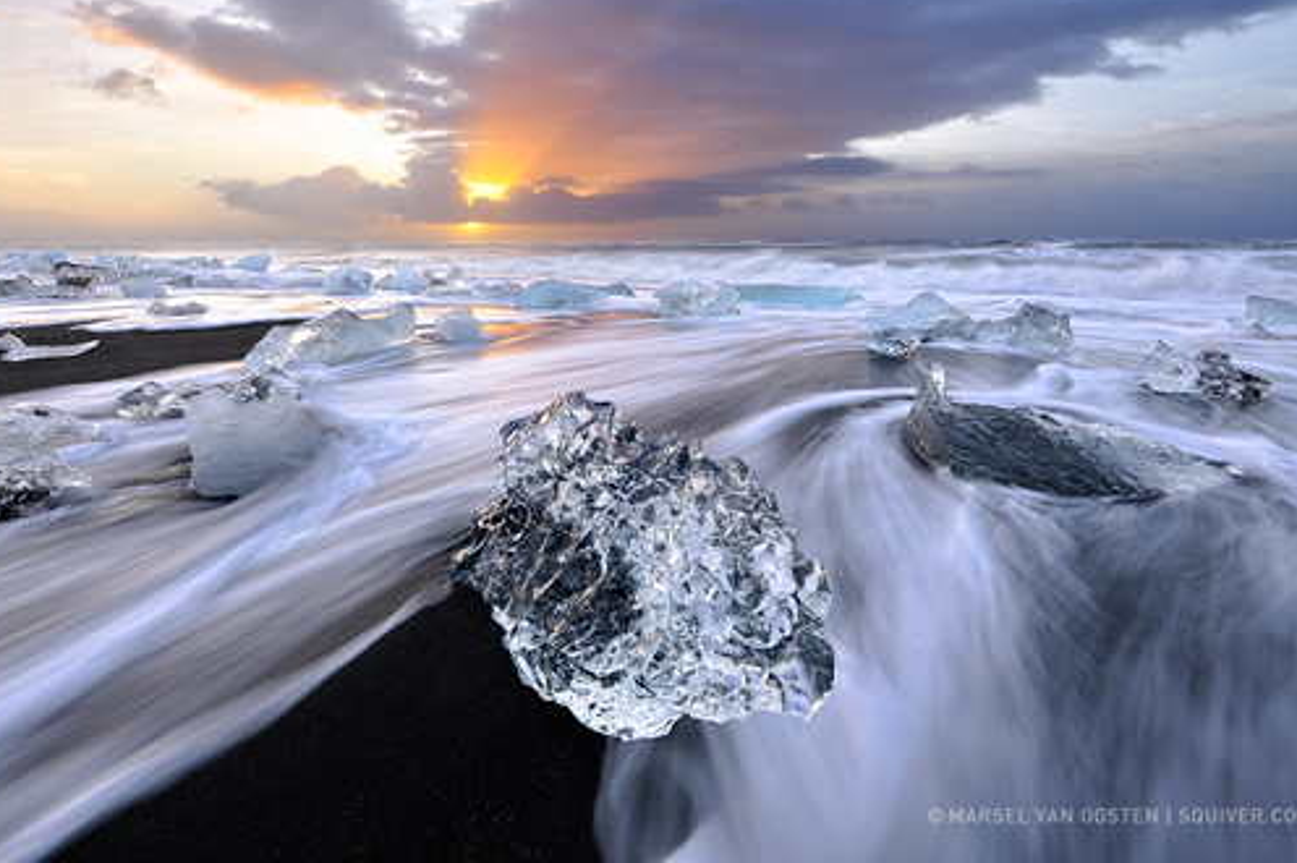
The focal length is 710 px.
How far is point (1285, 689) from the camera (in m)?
1.131
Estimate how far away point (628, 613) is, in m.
1.053
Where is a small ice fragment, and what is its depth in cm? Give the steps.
Pixel: (644, 579)
Edge pixels: (505, 485), (827, 696)
Size in pixels = sqrt((827 - 505)^2 + (696 - 485)^2) = 385 px
Physical size: about 58.0 cm
Distance = focal length * physical size / size in pixels = 710 * 58.0 / 385 = 107.0 cm
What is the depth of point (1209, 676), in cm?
116.3
